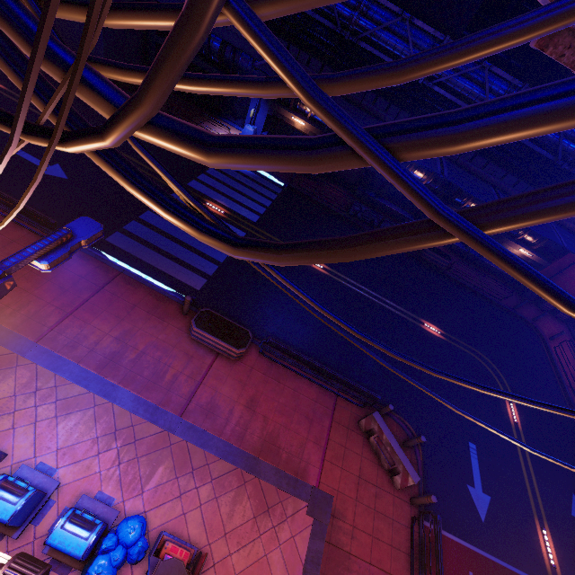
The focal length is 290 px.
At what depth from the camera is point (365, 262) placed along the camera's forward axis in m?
18.8

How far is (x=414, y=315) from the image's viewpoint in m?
17.2

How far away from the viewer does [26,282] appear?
989 centimetres

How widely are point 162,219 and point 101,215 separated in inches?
101

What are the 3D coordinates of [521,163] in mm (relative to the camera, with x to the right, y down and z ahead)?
(15353, -8163, 18859)

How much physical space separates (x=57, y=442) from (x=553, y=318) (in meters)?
32.4

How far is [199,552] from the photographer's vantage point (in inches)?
291

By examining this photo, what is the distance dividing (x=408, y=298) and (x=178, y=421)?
48.2ft

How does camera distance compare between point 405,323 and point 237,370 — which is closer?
point 237,370

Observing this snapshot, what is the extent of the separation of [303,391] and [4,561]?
883 cm

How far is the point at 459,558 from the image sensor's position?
387 inches

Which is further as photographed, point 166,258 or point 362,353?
point 362,353

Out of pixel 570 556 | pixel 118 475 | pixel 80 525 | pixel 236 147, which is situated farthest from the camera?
pixel 570 556

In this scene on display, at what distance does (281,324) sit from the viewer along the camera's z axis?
13109mm

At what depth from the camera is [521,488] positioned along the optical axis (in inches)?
492

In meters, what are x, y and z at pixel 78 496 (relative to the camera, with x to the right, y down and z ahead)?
(-5.23, 5.23, 7.20)

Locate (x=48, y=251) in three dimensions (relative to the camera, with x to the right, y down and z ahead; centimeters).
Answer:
(-222, -34, 266)

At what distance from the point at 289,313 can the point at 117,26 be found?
12.2 m

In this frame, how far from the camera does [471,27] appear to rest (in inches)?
1121

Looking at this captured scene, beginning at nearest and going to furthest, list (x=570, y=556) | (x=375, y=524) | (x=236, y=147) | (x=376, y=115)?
(x=236, y=147)
(x=375, y=524)
(x=570, y=556)
(x=376, y=115)

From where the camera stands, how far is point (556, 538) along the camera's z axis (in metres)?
11.6

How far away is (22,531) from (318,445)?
7.99 m

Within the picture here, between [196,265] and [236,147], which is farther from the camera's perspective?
[196,265]
